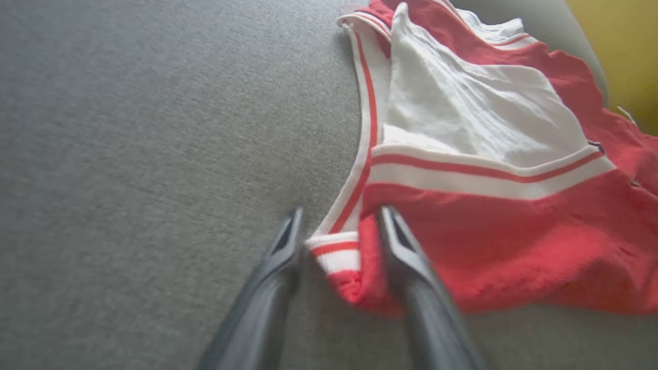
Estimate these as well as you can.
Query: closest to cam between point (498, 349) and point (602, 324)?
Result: Comparing how far point (498, 349) and point (602, 324) are from the camera, the nearer is point (498, 349).
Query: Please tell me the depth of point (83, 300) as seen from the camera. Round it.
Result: The camera sees point (83, 300) at a depth of 3 in.
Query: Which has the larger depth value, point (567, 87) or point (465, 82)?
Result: Checking point (567, 87) against point (465, 82), the farther from the camera turns out to be point (567, 87).
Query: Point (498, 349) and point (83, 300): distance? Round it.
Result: Going straight from point (498, 349) to point (83, 300) covers 6 in.
